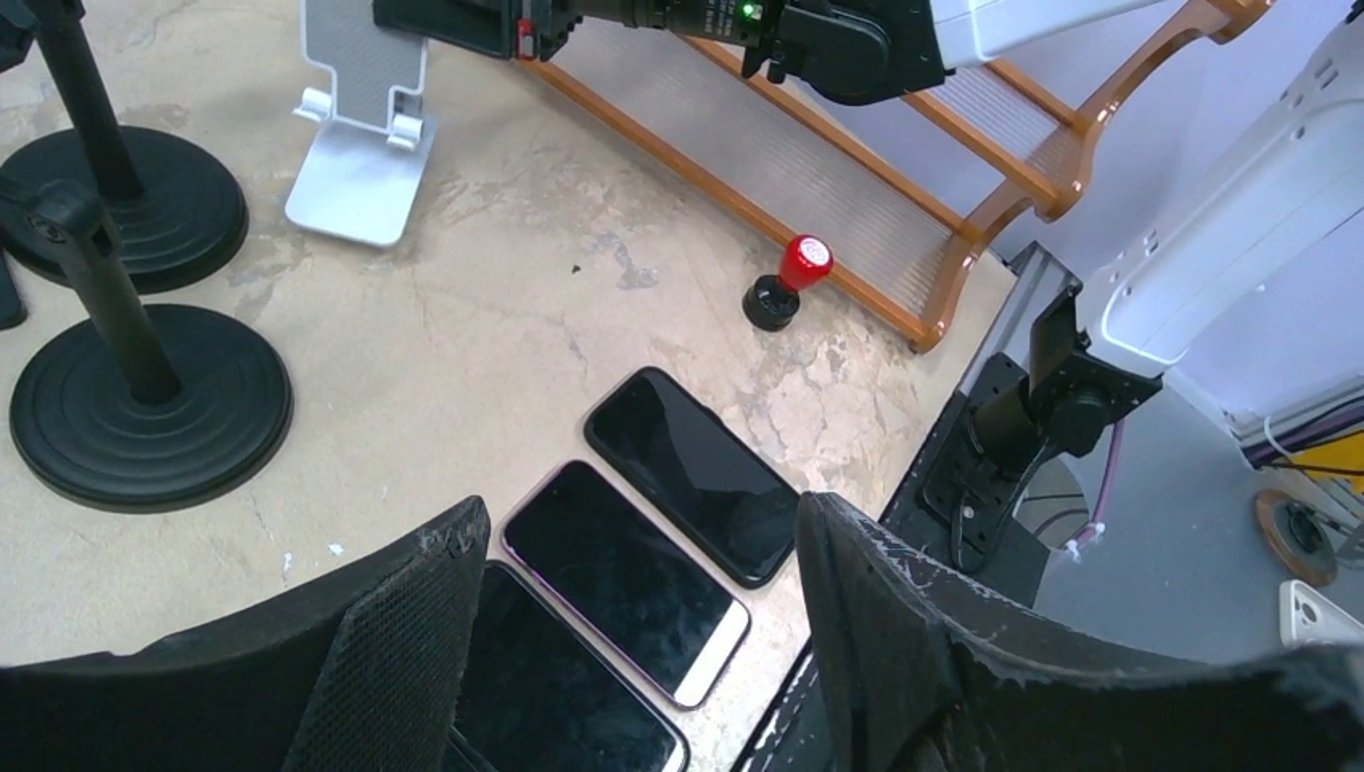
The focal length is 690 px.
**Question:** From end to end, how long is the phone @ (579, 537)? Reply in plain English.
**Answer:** Somewhere around 0.14 m.

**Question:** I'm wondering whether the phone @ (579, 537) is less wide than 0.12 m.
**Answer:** Yes

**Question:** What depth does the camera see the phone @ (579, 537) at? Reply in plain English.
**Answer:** Depth: 0.39 m.

